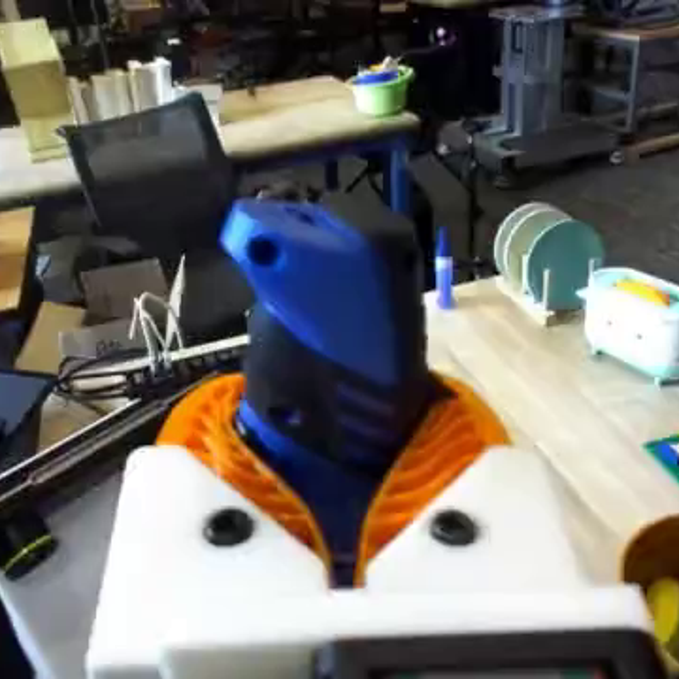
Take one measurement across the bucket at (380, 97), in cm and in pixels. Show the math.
Physical size ≈ 16.8 cm
Edges: (355, 100), (406, 87)
Size in pixels = √((406 − 355)² + (100 − 87)²) = 53 px
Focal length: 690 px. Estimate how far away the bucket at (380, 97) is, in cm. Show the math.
Distance = focal length × physical size / size in pixels = 690 × 16.8 / 53 = 218.7 cm
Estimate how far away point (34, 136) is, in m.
2.21
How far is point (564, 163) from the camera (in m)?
3.99
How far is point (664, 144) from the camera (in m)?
4.08
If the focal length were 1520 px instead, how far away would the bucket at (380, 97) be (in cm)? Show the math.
Distance = focal length × physical size / size in pixels = 1520 × 16.8 / 53 = 481.8 cm
